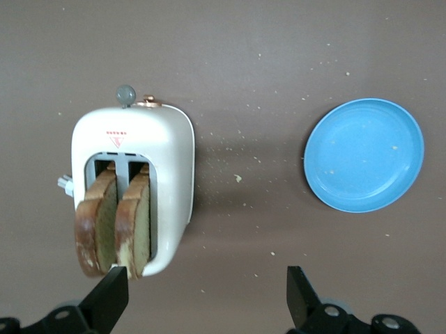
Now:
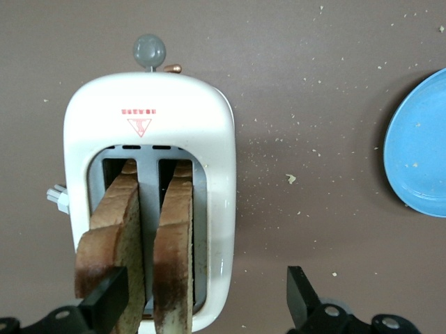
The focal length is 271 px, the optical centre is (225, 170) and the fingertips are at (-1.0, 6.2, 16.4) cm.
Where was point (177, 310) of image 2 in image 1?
[127, 242]
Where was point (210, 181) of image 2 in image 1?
[159, 176]
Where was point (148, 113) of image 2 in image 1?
[121, 134]
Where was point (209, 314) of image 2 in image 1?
[160, 262]
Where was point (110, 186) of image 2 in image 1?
[98, 176]
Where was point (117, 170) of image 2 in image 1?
[104, 167]
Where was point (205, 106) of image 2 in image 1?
[156, 131]
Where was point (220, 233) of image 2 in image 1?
[166, 209]
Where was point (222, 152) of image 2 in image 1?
[167, 158]
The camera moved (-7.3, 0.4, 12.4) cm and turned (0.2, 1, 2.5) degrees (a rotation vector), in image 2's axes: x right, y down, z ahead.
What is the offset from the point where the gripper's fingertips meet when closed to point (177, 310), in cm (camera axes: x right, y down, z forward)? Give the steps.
Same point in image 1: (127, 242)
Lens distortion: small
With the camera's turn undone = (127, 242) rotated by (-0.2, -1, -2.5) degrees = (125, 248)
Disparity in y = 248 - 310 = -62 px
Pixels from centre = 248 - 170 = 78 px
Depth = (focal length * move down - pixels from centre * move ahead) / disparity = (271 * 0.4 - 78 * 12.4) / (-62) = (108.4 - 967.2) / (-62) = -858.8 / (-62) = 13.9 cm
Right of the camera = (x - centre x) * depth / focal length = (177 - 225) * 13.9 / 271 = -2.5 cm
Down from the camera = (y - centre y) * depth / focal length = (310 - 170) * 13.9 / 271 = 7.2 cm
Offset = (right, down, depth) - fingertips = (-2.5, 7.2, 13.9) - (-1.0, 6.2, 16.4) = (-1.5, 1.0, -2.5) cm
Is that point where the fingertips would close? maybe
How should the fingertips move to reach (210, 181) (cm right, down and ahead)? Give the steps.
Same point in image 1: (159, 176)
Lens distortion: small
With the camera's turn undone = (159, 176) rotated by (-0.2, -1, -2.5) degrees = (154, 180)
Disparity in x = 154 - 210 = -56 px
Pixels from centre = 154 - 225 = -71 px
Depth = (focal length * move right - pixels from centre * move ahead) / disparity = (271 * (-7.3) - (-71) * 12.4) / (-56) = (-1978.3 - (-880.4)) / (-56) = -1097.9 / (-56) = 19.6 cm
Right of the camera = (x - centre x) * depth / focal length = (210 - 225) * 19.6 / 271 = -1.1 cm
Down from the camera = (y - centre y) * depth / focal length = (181 - 170) * 19.6 / 271 = 0.8 cm
Offset = (right, down, depth) - fingertips = (-1.1, 0.8, 19.6) - (-1.0, 6.2, 16.4) = (-0.1, -5.4, 3.2) cm
Is that point where the fingertips would close? no
